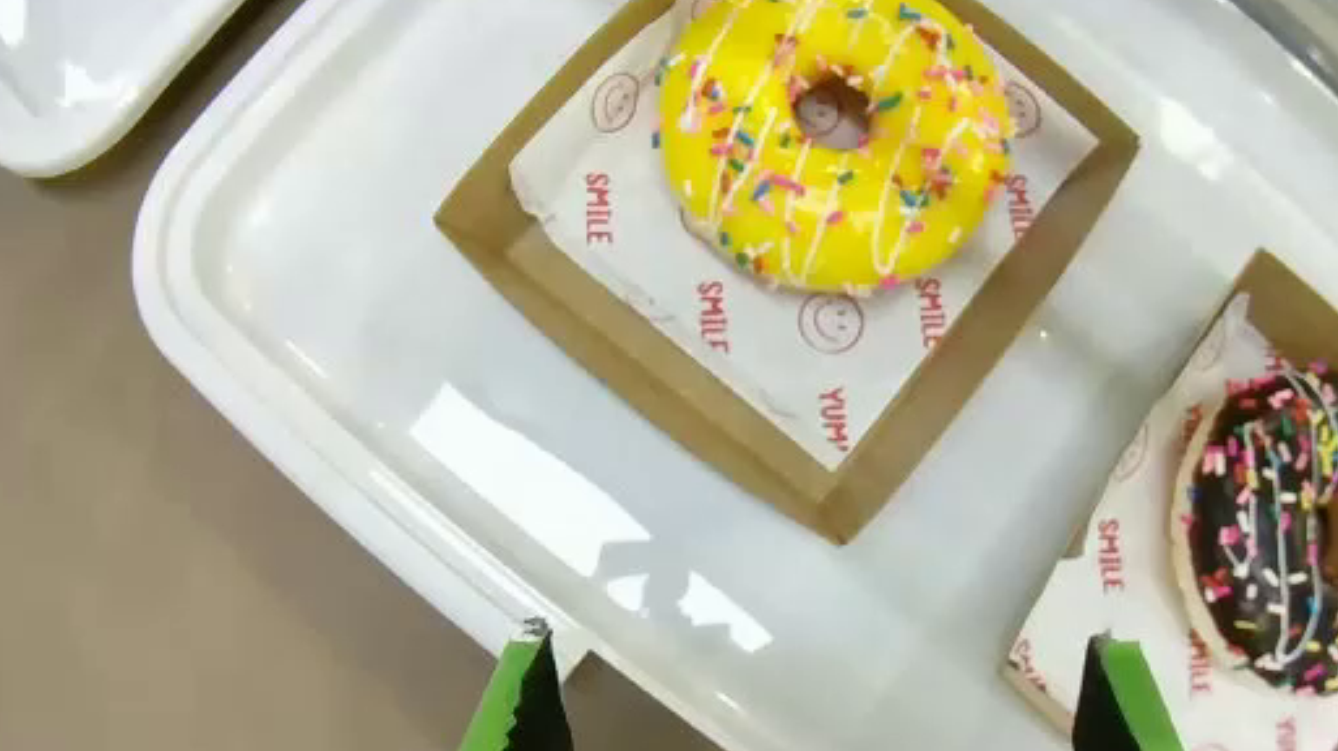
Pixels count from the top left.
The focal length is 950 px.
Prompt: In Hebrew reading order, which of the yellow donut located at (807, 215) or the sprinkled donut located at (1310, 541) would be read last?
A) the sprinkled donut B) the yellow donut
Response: B

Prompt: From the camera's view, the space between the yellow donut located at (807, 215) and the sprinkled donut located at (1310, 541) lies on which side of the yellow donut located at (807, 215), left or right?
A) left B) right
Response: B

